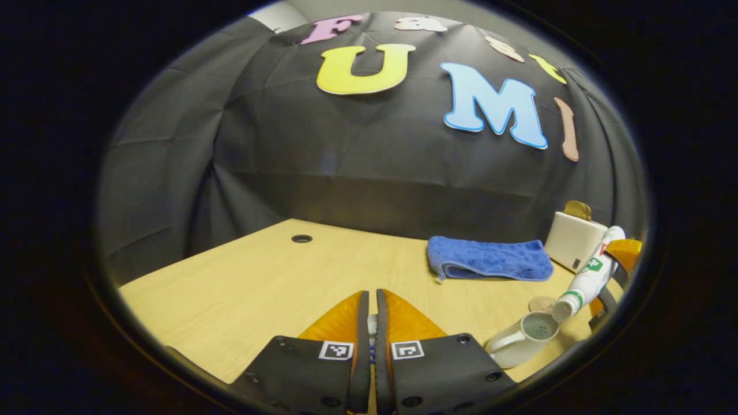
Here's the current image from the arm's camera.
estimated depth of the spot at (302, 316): 8.4 inches
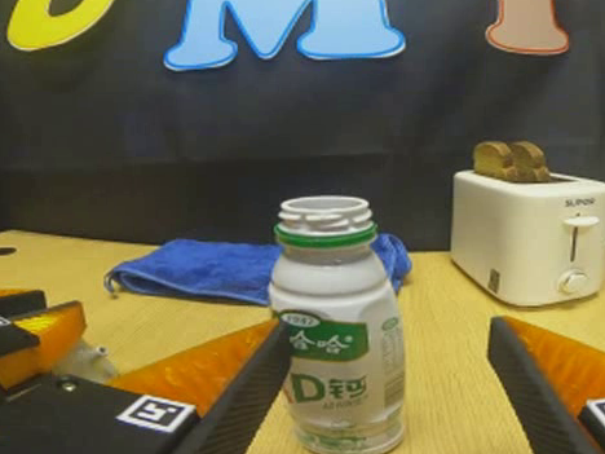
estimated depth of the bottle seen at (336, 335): 6.2 inches
